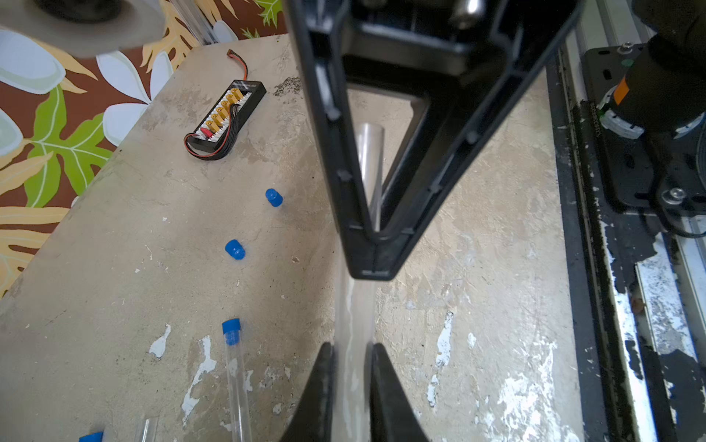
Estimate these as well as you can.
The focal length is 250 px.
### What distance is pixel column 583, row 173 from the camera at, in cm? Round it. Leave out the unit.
25

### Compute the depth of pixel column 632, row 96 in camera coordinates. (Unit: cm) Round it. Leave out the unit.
22

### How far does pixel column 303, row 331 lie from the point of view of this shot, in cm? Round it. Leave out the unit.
24

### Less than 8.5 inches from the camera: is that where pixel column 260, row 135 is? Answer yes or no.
No.

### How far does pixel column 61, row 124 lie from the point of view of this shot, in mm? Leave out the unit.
417

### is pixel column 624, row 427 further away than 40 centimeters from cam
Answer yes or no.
No.

